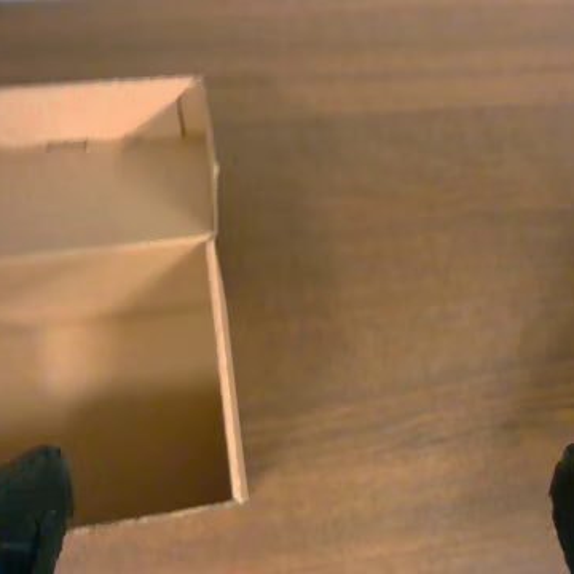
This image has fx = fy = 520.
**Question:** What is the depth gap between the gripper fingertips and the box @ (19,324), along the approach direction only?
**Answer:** 0.230 metres

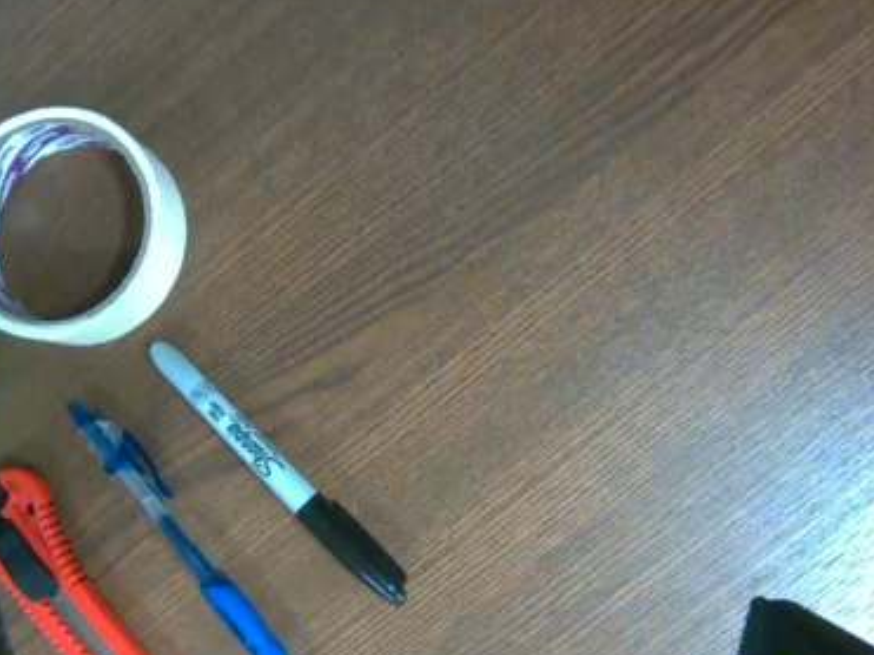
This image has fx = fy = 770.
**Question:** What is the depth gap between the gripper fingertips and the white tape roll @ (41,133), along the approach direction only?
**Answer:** 0.238 metres

